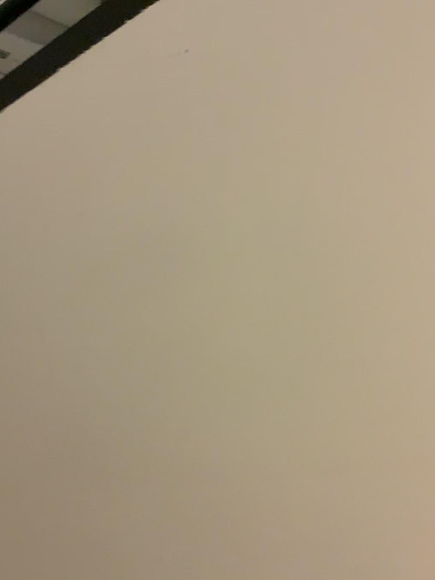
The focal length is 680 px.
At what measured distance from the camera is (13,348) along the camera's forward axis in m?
0.93

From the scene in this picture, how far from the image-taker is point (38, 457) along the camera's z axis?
2.88ft

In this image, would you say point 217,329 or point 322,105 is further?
point 217,329

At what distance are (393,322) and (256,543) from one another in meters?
0.26

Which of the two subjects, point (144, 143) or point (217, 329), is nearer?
point (217, 329)

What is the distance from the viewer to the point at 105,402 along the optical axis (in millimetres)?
817

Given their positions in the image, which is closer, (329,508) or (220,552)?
(329,508)

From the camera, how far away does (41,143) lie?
0.94 m

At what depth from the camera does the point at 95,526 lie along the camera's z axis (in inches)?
31.5

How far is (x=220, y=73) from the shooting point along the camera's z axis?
76 cm

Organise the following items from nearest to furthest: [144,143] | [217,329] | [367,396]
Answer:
[367,396] → [217,329] → [144,143]

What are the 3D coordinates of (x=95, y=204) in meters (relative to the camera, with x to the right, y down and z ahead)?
(-0.15, -0.11, 0.86)

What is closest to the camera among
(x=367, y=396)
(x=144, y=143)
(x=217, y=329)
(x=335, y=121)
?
(x=367, y=396)

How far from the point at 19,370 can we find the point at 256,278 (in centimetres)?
40

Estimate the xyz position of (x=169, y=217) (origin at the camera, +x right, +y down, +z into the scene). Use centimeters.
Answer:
(-5, -8, 78)

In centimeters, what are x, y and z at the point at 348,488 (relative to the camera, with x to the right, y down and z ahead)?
(12, 18, 61)

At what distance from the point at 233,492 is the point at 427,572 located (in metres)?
0.21

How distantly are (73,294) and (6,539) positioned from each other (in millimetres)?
345

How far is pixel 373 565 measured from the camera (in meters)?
0.59

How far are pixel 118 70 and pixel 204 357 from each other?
15.3 inches

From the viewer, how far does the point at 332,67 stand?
26.5 inches

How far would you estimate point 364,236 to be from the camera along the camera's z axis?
631mm

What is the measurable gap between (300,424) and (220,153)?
30 cm
